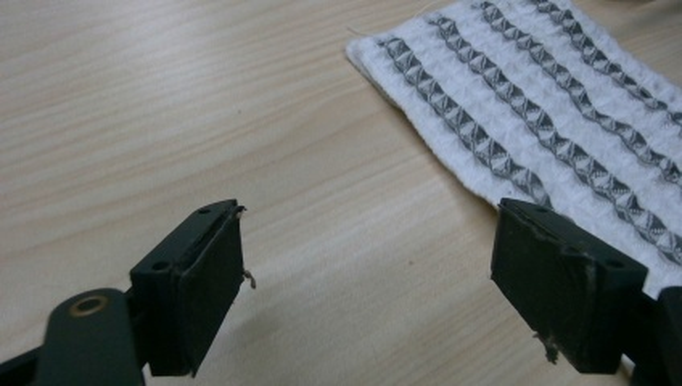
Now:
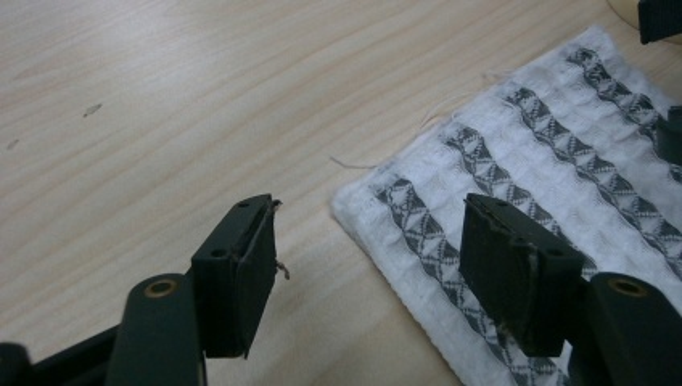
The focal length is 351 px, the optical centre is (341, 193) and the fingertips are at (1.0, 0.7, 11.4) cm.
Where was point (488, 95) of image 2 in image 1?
[461, 3]
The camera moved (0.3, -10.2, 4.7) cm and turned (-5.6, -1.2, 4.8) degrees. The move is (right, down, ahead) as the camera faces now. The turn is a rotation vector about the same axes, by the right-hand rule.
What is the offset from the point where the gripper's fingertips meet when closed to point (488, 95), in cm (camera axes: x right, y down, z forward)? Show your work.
Same point in image 1: (461, 3)
Lens distortion: small
Without the rotation = (461, 3) rotated by (5.6, 1.2, -4.8) degrees = (458, -56)
Shift in y = -56 - 95 = -151 px
Pixels from centre = -56 - 193 = -249 px
Depth = (focal length · move down - pixels from centre · move ahead) / shift = (351 · (-10.2) - (-249) · 4.7) / (-151) = (-3580.2 - (-1170.3)) / (-151) = -2409.9 / (-151) = 16.0 cm
Right of the camera = (x - centre x) · depth / focal length = (488 - 341) · 16.0 / 351 = 6.7 cm
Down from the camera = (y - centre y) · depth / focal length = (95 - 193) · 16.0 / 351 = -4.5 cm
Offset = (right, down, depth) - fingertips = (6.7, -4.5, 16.0) - (1.0, 0.7, 11.4) = (5.7, -5.2, 4.6) cm
Is that point where the fingertips would close? no
